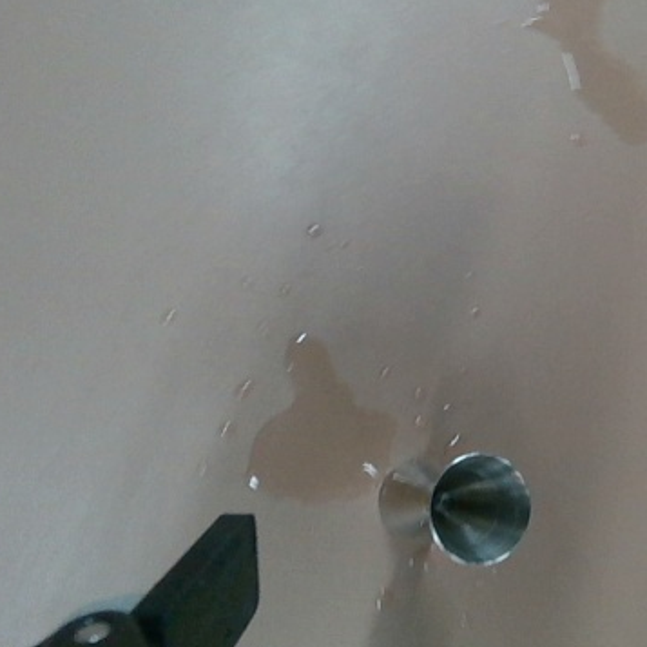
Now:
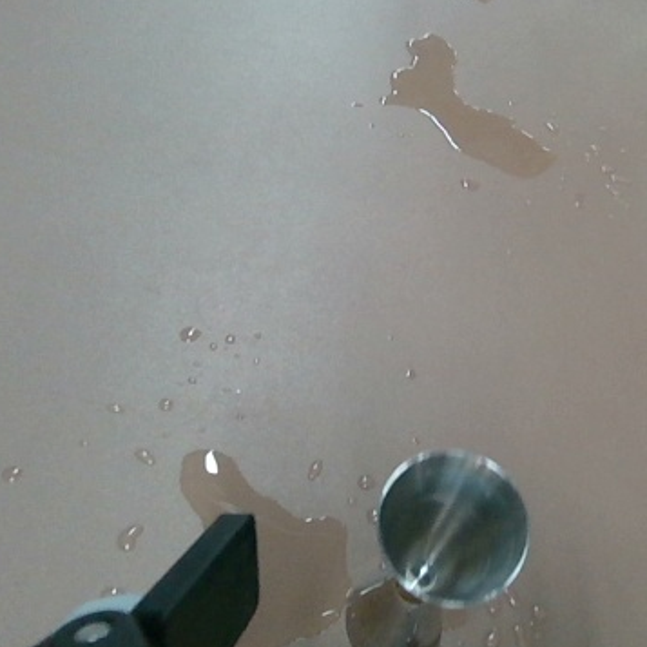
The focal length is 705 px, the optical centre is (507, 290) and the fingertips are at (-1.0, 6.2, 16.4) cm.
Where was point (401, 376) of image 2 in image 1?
[468, 310]
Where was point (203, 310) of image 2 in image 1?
[328, 211]
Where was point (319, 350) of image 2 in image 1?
[410, 268]
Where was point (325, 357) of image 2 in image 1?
[413, 276]
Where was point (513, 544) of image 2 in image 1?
[516, 530]
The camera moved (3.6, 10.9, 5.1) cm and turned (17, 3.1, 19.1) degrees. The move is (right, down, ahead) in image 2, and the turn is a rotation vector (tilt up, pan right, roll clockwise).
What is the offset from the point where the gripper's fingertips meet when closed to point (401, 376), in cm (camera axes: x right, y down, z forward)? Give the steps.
In image 1: (468, 310)
Lens distortion: small
With the camera's turn undone = (468, 310) rotated by (-17, -3.1, -19.1) degrees = (472, 544)
Shift in y = 544 - 376 = 168 px
Pixels from centre = 544 - 290 = 254 px
Depth = (focal length * move down - pixels from centre * move ahead) / shift = (705 * 10.9 - 254 * 5.1) / 168 = (7684.5 - 1295.4) / 168 = 6389.1 / 168 = 38.0 cm
Right of the camera = (x - centre x) * depth / focal length = (401 - 507) * 38.0 / 705 = -5.7 cm
Down from the camera = (y - centre y) * depth / focal length = (376 - 290) * 38.0 / 705 = 4.6 cm
From the fingertips = (right, down, depth) - fingertips = (-5.7, 4.6, 38.0) - (-1.0, 6.2, 16.4) = (-4.7, -1.6, 21.6) cm
Would the fingertips close on that exact spot? no
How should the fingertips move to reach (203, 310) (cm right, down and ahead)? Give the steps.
In image 1: (328, 211)
Lens distortion: small
With the camera's turn undone = (328, 211) rotated by (-17, -3.1, -19.1) degrees = (301, 491)
Shift in y = 491 - 310 = 181 px
Pixels from centre = 491 - 290 = 201 px
Depth = (focal length * move down - pixels from centre * move ahead) / shift = (705 * 10.9 - 201 * 5.1) / 181 = (7684.5 - 1025.1) / 181 = 6659.4 / 181 = 36.8 cm
Right of the camera = (x - centre x) * depth / focal length = (203 - 507) * 36.8 / 705 = -15.9 cm
Down from the camera = (y - centre y) * depth / focal length = (310 - 290) * 36.8 / 705 = 1.0 cm
From the fingertips = (right, down, depth) - fingertips = (-15.9, 1.0, 36.8) - (-1.0, 6.2, 16.4) = (-14.9, -5.2, 20.4) cm
Would the fingertips close on that exact spot? no
